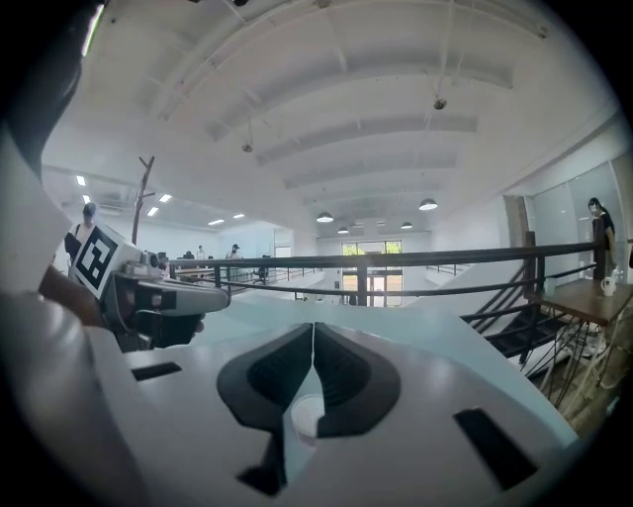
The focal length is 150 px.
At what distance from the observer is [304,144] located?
328.7cm

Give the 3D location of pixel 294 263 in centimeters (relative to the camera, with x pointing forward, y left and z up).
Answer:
(104.8, 15.7, -9.6)

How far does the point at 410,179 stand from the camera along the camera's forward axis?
13.320 feet

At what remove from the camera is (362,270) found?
0.866 metres

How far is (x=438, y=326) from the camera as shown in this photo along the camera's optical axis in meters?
0.431

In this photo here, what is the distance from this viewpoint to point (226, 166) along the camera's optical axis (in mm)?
3181

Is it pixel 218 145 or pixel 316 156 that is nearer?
pixel 218 145

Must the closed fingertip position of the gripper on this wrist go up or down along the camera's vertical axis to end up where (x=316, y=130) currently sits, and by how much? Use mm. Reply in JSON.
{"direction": "up", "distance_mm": 2811}

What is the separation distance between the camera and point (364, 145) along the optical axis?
126.49 inches

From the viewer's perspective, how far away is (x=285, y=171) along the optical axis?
4.346 meters

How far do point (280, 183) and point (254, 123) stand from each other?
7.591ft

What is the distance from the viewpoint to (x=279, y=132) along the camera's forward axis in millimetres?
2839

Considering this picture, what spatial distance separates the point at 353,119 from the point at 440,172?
10.184ft

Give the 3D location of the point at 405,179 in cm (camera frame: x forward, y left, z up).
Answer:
(412.6, -284.4, 227.0)

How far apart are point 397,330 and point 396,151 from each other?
435.5 centimetres

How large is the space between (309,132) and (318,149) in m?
0.566

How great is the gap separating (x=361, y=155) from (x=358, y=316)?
14.008 feet

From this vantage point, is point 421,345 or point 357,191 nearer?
point 421,345

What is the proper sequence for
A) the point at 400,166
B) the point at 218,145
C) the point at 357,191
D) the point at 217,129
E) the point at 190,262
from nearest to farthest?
the point at 190,262 < the point at 217,129 < the point at 218,145 < the point at 400,166 < the point at 357,191

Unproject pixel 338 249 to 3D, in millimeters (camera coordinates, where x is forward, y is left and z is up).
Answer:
(6270, -947, 59)

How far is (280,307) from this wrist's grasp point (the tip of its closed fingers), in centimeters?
76.2

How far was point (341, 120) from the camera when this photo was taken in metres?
2.588

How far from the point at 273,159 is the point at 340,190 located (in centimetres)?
251.4

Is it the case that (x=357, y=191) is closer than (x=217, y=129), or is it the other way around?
(x=217, y=129)

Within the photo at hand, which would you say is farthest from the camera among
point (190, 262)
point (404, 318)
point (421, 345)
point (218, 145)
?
point (218, 145)

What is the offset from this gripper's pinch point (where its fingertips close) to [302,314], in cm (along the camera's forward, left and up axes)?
(58.7, 6.2, -25.9)

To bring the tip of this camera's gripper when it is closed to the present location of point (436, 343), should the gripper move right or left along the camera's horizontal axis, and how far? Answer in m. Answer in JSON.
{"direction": "right", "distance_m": 0.376}
